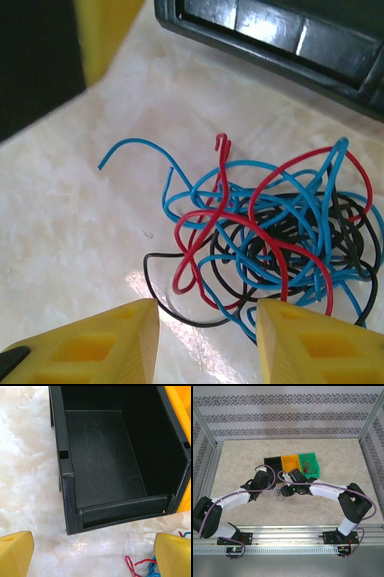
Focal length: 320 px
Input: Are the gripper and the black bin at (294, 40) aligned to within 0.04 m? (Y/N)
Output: N.
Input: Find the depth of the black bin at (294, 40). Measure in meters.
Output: 0.123 m.
